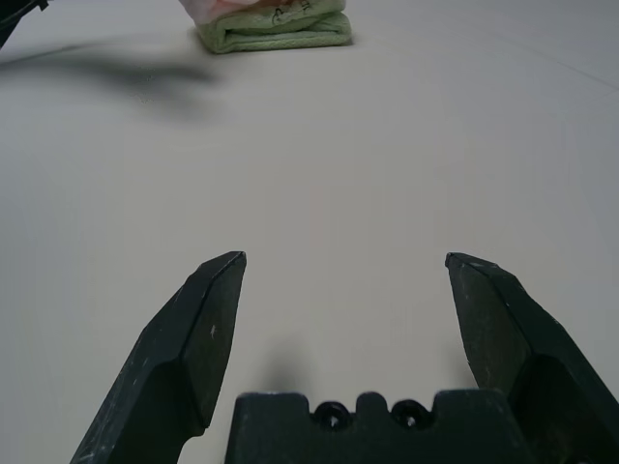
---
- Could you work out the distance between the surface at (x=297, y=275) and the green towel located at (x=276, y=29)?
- Measured point to point, the surface at (x=297, y=275) and the green towel located at (x=276, y=29) are 35.6 centimeters apart.
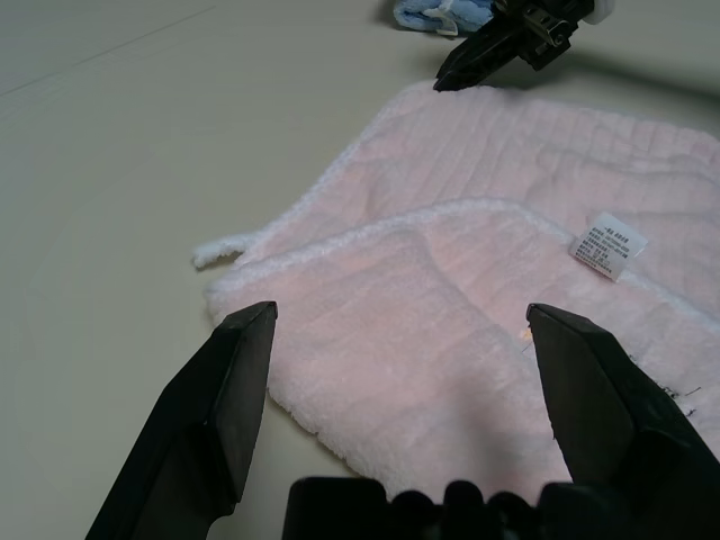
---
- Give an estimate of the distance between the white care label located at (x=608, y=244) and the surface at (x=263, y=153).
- Measured point to point, the white care label located at (x=608, y=244) and the surface at (x=263, y=153) are 21.9 centimeters apart.
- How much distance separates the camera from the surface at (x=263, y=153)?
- The surface at (x=263, y=153) lies at roughly 30.4 centimeters from the camera.
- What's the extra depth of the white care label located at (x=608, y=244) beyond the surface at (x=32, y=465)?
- How much farther the white care label located at (x=608, y=244) is than the surface at (x=32, y=465) from the camera: 6.0 centimeters.
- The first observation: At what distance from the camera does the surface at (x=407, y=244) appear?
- From where the picture was taken, the surface at (x=407, y=244) is about 20.4 centimeters away.
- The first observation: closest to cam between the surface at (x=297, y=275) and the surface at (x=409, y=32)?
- Comparing the surface at (x=297, y=275) and the surface at (x=409, y=32), the smaller distance from the camera belongs to the surface at (x=297, y=275).
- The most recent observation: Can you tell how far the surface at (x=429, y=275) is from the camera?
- Along the camera's viewing axis, the surface at (x=429, y=275) is 22.8 centimeters out.
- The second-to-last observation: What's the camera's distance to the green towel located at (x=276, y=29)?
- Measured from the camera, the green towel located at (x=276, y=29) is 43.2 centimeters away.
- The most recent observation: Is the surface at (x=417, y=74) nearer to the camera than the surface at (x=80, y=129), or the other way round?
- Of the surface at (x=80, y=129) and the surface at (x=417, y=74), the one in front from the camera's view is the surface at (x=80, y=129).
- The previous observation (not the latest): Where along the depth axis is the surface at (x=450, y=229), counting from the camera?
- The depth at the surface at (x=450, y=229) is 21.4 centimeters.
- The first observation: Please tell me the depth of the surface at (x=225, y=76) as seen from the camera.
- The photo places the surface at (x=225, y=76) at a depth of 36.9 centimeters.
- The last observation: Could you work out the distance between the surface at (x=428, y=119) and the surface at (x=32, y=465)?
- The distance of the surface at (x=428, y=119) from the surface at (x=32, y=465) is about 30.8 centimeters.
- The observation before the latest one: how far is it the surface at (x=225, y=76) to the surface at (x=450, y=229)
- Going straight from the surface at (x=225, y=76) to the surface at (x=450, y=229) covers 26.8 centimeters.
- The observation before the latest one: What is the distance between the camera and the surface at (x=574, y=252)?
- The range from the camera to the surface at (x=574, y=252) is 20.4 centimeters.
